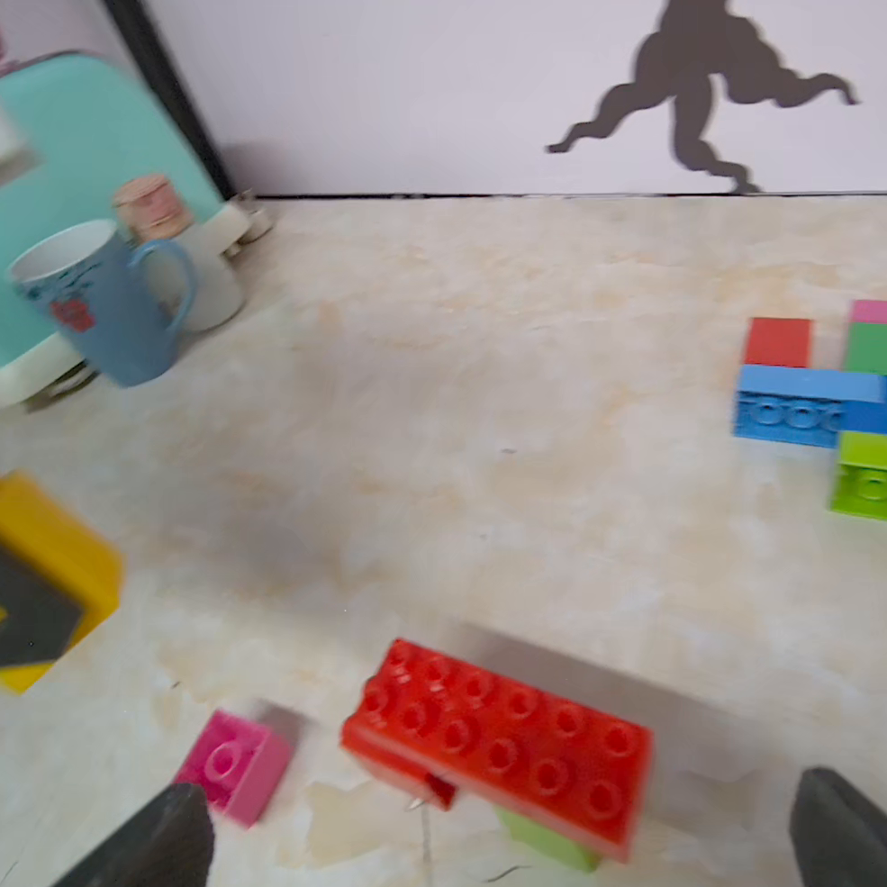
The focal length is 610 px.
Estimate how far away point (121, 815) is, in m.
0.27
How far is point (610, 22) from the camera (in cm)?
49.7
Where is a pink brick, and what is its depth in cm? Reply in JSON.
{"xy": [239, 755], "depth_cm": 24.9}
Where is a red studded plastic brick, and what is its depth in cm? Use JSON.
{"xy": [545, 755], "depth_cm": 18.6}
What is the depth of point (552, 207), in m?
0.55
